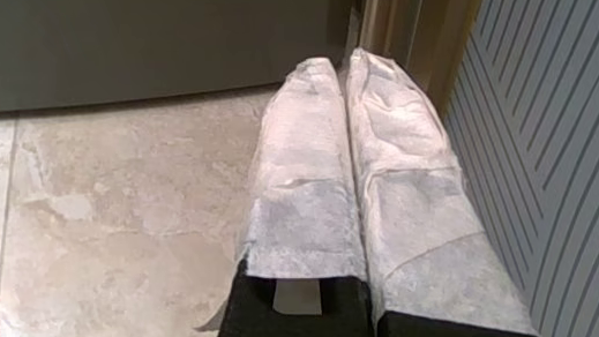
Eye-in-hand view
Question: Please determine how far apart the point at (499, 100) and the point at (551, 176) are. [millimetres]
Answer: 68

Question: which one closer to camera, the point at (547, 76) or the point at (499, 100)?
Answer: point at (547, 76)

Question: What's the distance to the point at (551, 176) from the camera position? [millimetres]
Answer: 337

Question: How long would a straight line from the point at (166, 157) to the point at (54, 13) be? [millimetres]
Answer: 219

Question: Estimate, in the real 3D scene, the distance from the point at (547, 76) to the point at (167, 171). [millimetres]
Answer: 633

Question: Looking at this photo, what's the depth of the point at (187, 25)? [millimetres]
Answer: 841

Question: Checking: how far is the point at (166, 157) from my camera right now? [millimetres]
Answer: 910

